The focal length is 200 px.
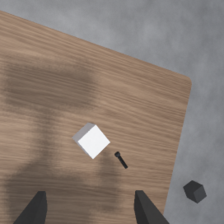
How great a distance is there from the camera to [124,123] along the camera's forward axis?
338mm

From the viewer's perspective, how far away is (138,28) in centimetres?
34.2

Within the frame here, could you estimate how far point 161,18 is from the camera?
36.0 centimetres

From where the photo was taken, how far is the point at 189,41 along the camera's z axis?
38.9cm

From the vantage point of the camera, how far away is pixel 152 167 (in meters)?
0.368

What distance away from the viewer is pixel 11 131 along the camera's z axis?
0.262 metres

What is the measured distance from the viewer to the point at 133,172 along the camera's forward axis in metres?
0.351
